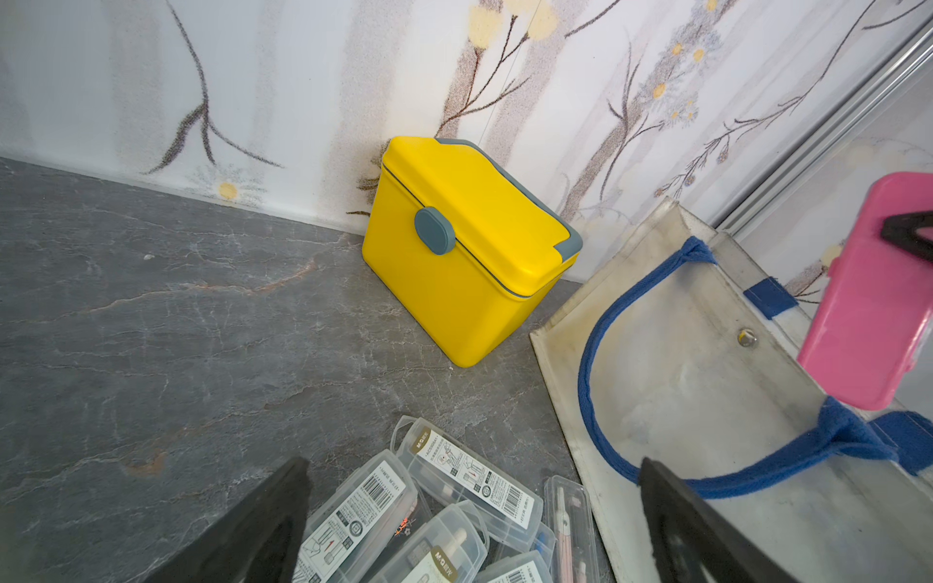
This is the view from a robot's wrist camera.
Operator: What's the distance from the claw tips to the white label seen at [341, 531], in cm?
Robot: 15.2
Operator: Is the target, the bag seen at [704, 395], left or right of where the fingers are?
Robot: right
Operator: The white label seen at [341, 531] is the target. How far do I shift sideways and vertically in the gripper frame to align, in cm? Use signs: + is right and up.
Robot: -7.9, -12.0
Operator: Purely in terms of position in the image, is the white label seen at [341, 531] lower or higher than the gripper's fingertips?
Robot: lower
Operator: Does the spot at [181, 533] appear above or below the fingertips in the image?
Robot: below
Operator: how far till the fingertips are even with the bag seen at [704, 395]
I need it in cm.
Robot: 12.3
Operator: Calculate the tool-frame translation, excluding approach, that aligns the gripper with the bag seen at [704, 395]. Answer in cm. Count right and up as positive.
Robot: 17.3, -9.1
